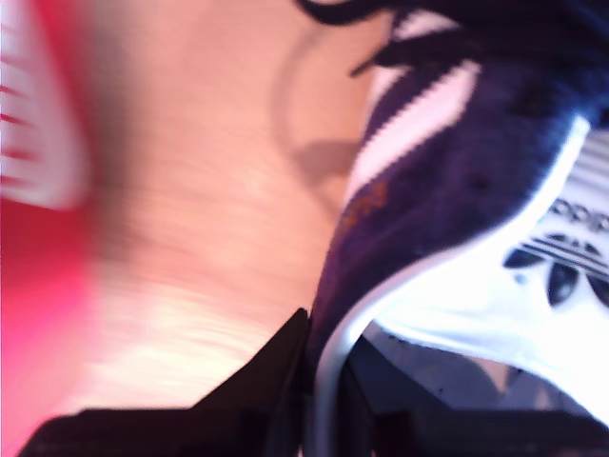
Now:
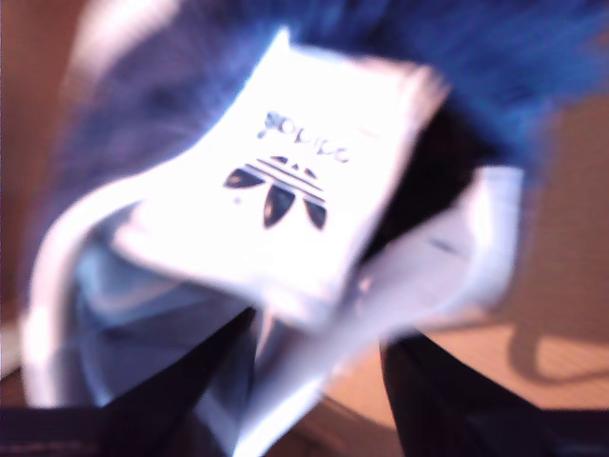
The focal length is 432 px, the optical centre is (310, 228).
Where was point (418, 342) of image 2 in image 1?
on the gripper
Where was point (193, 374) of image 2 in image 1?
on the gripper
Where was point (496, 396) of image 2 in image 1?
on the gripper
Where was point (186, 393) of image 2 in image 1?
on the gripper
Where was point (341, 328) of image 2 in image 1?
out of view
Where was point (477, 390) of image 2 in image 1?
on the gripper
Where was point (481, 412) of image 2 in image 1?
on the gripper
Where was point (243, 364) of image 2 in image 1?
on the gripper
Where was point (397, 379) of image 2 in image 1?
on the gripper
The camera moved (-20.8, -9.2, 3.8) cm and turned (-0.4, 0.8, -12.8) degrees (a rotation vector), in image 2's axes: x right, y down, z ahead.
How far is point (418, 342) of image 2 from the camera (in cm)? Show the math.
In image 1: it moves with the camera, so can't triangulate
Depth by eye: about 10.6 cm
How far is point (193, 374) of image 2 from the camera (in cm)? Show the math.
In image 1: it moves with the camera, so can't triangulate
Depth by eye: about 9.0 cm
